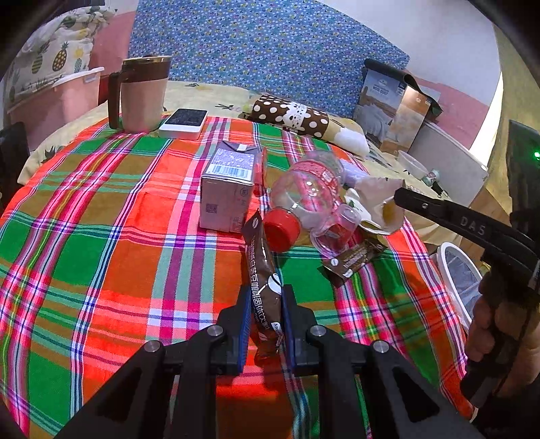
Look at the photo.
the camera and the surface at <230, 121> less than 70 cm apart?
yes

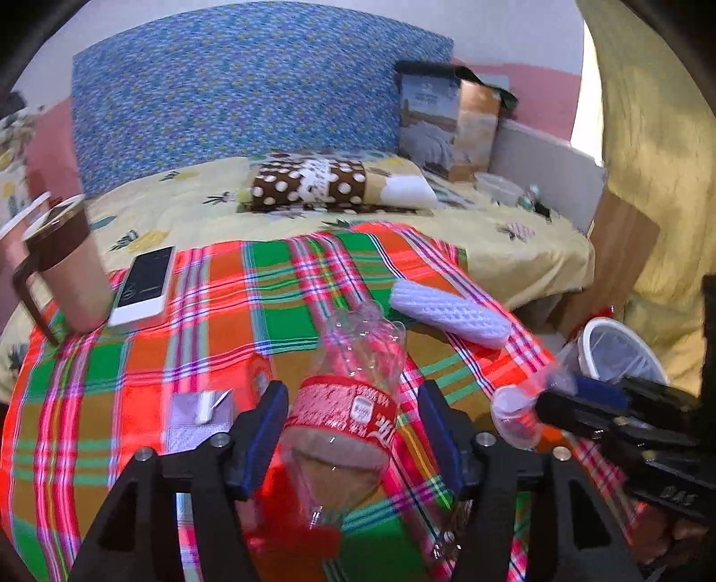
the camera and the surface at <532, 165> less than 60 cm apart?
no

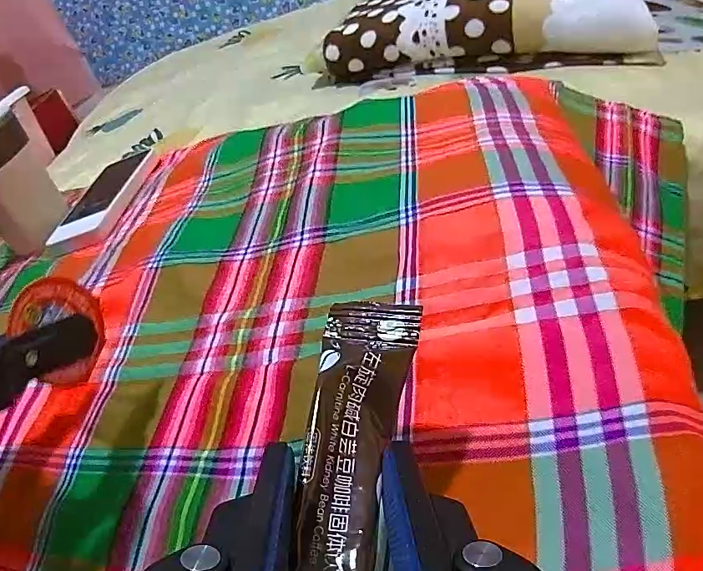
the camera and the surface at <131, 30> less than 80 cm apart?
no

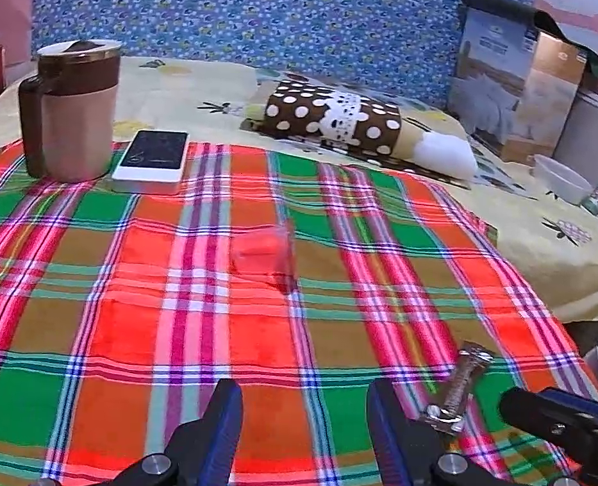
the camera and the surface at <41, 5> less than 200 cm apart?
yes

